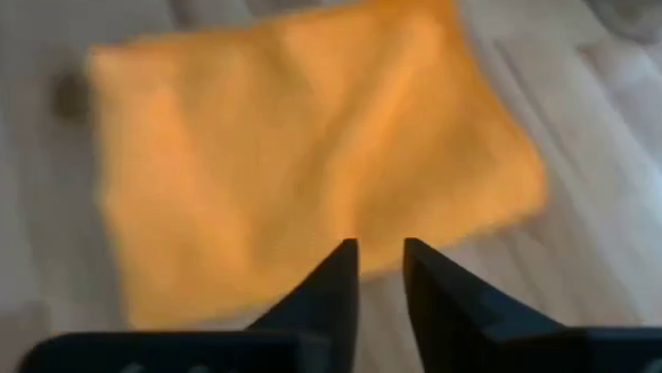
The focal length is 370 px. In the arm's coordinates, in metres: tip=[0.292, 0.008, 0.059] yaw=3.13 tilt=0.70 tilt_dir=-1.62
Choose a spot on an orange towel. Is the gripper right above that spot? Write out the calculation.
Orange towel: at (309, 130)
Spot straight below the gripper: (365, 280)
Error right in the image ≈ -0.030 m
Error up in the image ≈ 0.079 m
Image right, in the arm's axes = (cos(yaw), sin(yaw)) = (cos(3.13), sin(3.13)) = (-1.000, 0.012)
Image up, in the arm's axes = (-sin(yaw), cos(yaw)) = (-0.012, -1.000)
Move = error right × image right + error up × image up = -0.030 × (-1.000, 0.012) + 0.079 × (-0.012, -1.000) = (0.029, -0.079) m
New position = tip + move = (0.292, 0.008) + (0.029, -0.079) = (0.321, -0.071) m
Length of the move = √(0.029² + (-0.079)²) = 0.084 m
Lined up (within 0.02 m)? 0.084 ≥ 0.02, so no
